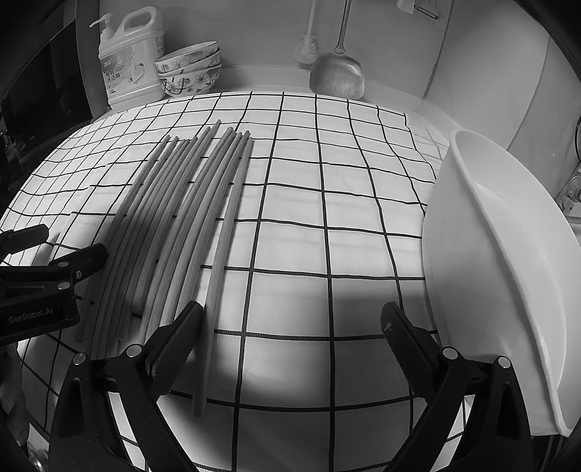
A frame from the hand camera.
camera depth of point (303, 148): 21.1 cm
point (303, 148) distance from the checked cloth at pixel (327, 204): 8.1 cm
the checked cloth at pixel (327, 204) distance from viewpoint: 16.9 cm
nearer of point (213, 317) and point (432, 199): point (213, 317)
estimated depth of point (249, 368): 9.9 cm
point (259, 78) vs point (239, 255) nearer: point (239, 255)
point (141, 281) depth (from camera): 11.3 cm
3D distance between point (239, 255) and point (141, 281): 6.6 cm
